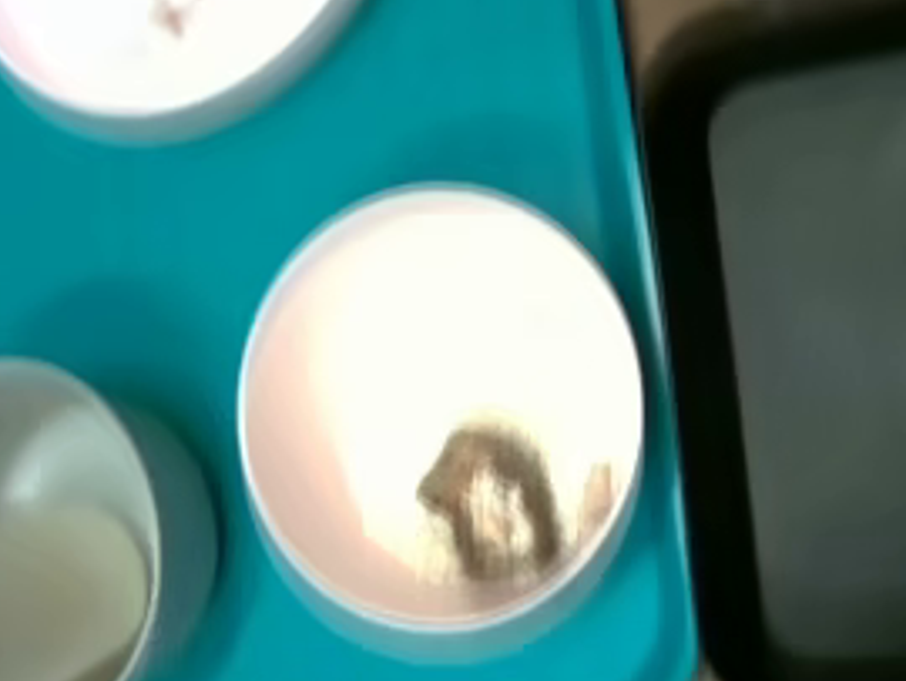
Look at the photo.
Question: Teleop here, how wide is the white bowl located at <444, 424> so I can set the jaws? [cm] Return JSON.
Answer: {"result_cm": 12.0}

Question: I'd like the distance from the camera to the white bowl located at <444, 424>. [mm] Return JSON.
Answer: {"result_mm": 327}

